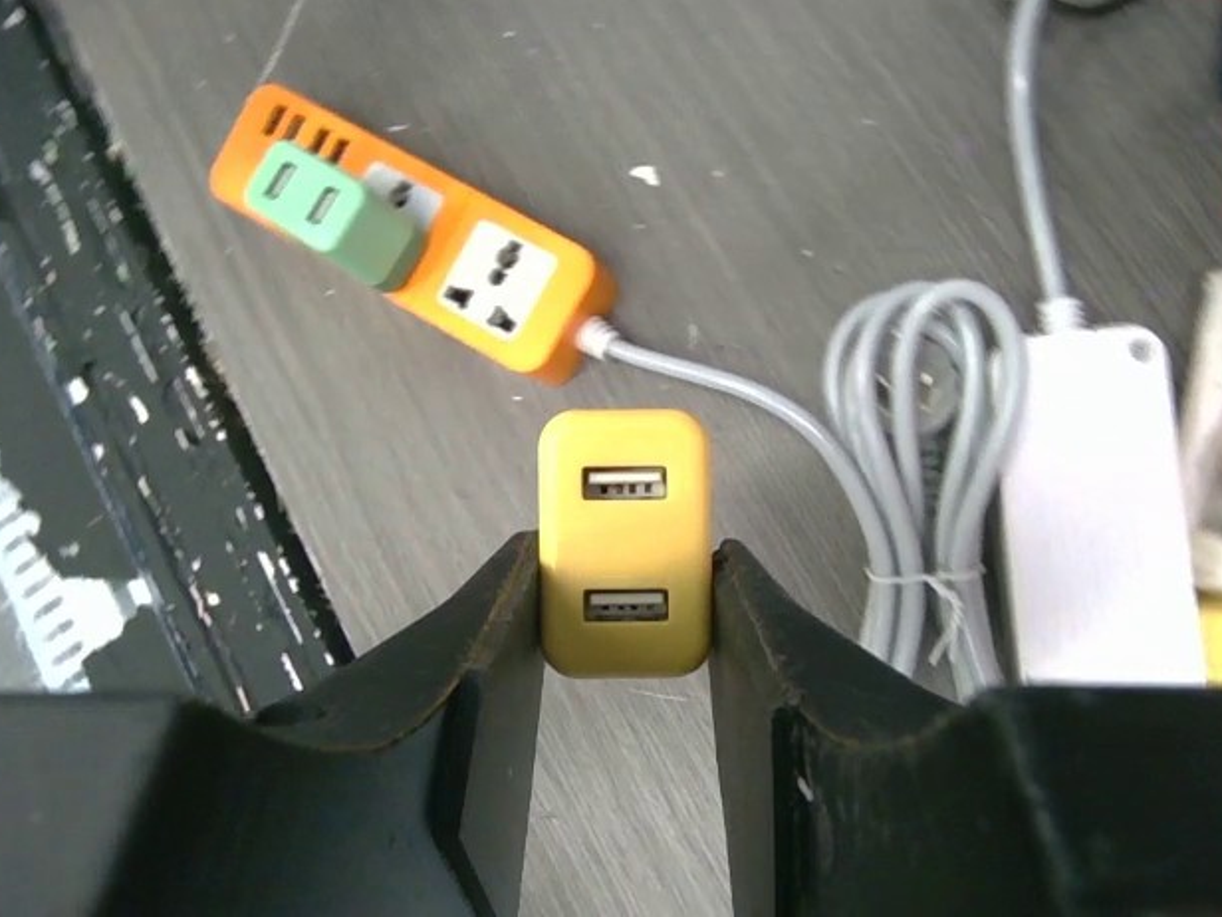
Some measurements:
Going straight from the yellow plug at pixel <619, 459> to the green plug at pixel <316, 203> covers 187 mm.
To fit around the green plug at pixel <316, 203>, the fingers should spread 25 mm.
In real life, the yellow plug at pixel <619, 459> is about 39 mm long.
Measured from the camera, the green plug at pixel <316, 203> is 264 mm away.
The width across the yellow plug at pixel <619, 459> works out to 25 mm.
